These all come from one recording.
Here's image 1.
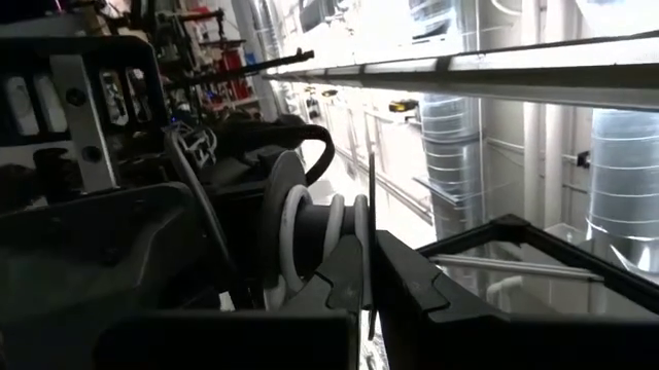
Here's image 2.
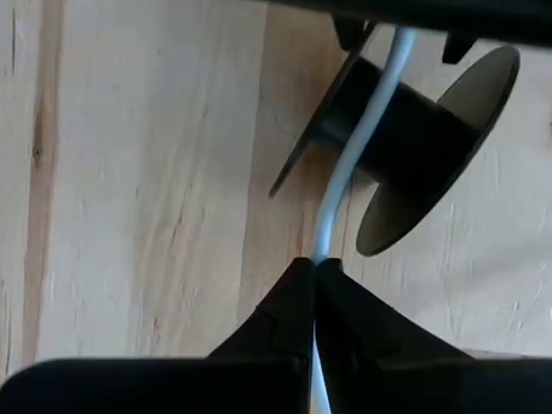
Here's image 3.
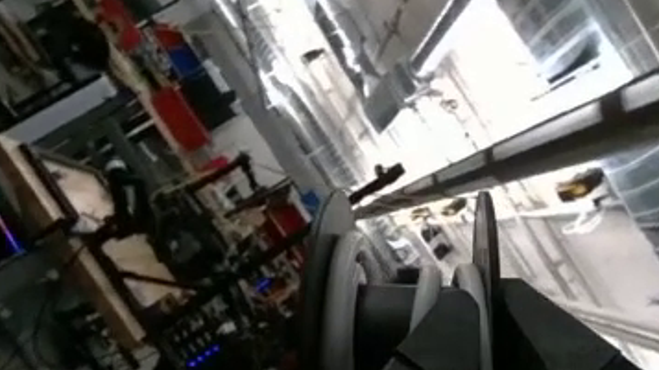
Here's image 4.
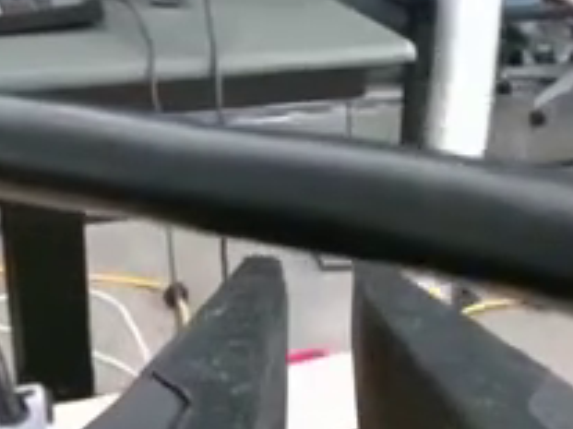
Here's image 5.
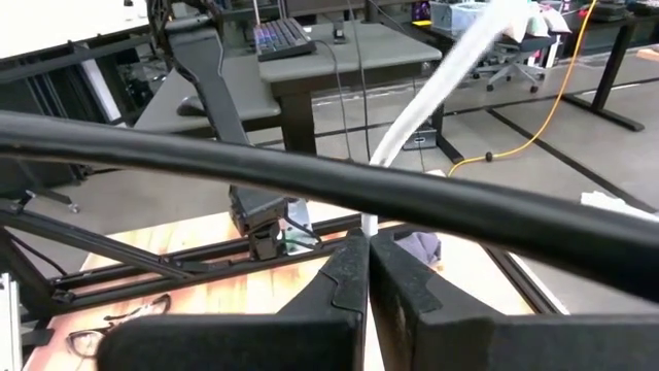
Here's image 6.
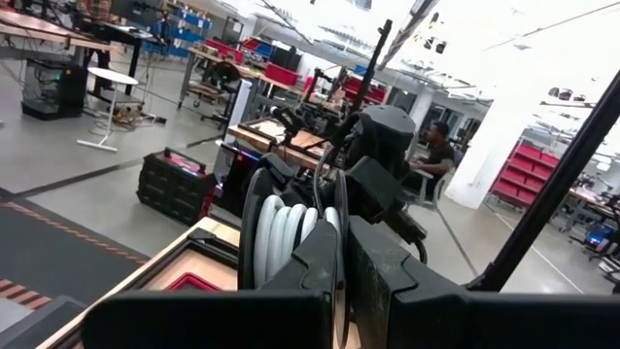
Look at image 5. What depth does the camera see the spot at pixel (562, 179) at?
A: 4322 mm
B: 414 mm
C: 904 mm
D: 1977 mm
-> D: 1977 mm
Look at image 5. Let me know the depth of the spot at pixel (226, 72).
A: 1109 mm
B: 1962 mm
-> A: 1109 mm
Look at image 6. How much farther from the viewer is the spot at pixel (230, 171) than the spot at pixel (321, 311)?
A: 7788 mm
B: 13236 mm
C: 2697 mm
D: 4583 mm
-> C: 2697 mm
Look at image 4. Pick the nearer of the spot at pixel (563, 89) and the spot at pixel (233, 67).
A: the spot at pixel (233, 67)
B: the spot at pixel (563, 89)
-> A: the spot at pixel (233, 67)
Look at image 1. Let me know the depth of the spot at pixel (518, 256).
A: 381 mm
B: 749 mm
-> B: 749 mm
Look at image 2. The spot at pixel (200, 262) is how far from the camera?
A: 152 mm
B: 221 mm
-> A: 152 mm
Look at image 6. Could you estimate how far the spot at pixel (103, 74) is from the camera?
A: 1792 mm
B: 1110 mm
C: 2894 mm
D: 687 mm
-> C: 2894 mm
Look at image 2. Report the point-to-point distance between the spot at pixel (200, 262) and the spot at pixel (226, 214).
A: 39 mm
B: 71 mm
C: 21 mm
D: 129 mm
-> C: 21 mm
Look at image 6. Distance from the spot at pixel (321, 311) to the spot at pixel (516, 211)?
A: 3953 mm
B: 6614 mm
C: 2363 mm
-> B: 6614 mm
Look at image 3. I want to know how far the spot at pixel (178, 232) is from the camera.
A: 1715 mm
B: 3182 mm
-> B: 3182 mm
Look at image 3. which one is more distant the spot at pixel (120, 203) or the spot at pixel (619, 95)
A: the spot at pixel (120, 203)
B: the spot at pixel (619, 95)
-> A: the spot at pixel (120, 203)
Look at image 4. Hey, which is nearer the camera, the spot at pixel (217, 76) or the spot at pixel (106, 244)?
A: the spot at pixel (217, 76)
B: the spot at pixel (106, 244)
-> A: the spot at pixel (217, 76)
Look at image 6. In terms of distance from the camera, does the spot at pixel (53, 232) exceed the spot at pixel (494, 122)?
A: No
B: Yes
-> A: No
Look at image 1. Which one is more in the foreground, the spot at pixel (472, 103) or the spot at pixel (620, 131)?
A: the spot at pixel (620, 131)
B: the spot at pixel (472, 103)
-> A: the spot at pixel (620, 131)
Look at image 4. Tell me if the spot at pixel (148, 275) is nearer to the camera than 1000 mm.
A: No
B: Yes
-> A: No
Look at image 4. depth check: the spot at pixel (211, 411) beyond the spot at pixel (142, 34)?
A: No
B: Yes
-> A: No
